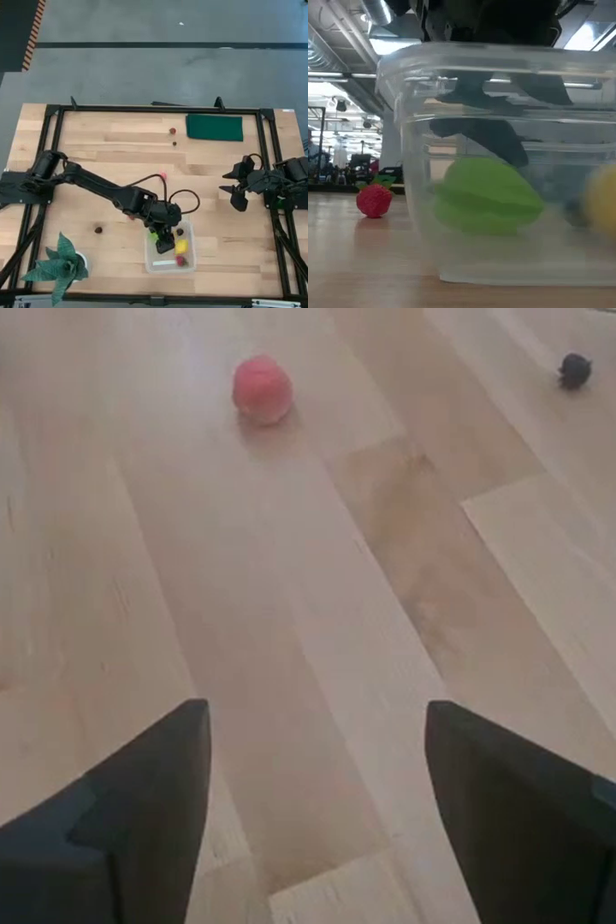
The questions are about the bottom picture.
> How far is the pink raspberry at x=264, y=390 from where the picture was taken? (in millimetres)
The pink raspberry at x=264, y=390 appears at a camera distance of 284 mm.
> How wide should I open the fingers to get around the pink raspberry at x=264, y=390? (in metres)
The width of the pink raspberry at x=264, y=390 is 0.029 m.
